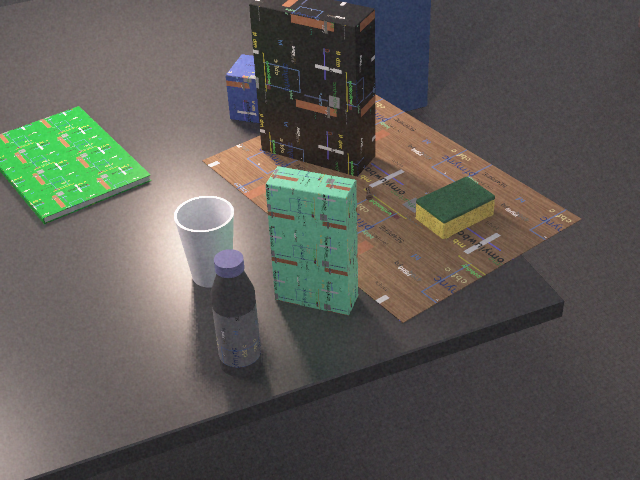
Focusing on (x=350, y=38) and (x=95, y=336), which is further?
(x=350, y=38)

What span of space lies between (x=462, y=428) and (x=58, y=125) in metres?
0.944

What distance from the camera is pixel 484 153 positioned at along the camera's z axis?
2628mm

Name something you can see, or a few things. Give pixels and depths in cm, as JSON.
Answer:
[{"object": "sponge", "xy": [455, 207], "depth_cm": 125.5}, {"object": "box", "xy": [316, 81], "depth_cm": 130.7}]

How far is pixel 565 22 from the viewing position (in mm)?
3189

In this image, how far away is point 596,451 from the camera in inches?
72.90

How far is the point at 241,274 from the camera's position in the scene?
1017mm

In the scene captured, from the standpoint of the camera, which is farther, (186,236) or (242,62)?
(242,62)

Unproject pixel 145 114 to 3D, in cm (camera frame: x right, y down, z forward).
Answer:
(-26.5, -19.0, 151.9)

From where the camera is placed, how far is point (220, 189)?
136.0 centimetres

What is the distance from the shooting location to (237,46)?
167.9 centimetres

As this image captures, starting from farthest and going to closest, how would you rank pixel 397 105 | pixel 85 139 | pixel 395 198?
pixel 397 105, pixel 85 139, pixel 395 198

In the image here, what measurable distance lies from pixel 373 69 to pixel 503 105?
61.77 inches

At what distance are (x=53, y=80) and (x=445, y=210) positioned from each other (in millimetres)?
722

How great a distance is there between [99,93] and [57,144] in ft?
0.534

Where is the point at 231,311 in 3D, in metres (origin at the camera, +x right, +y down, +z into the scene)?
(-0.091, 0.073, 1.026)

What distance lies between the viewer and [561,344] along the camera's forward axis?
207.1cm

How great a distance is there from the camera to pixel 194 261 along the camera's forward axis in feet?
3.858
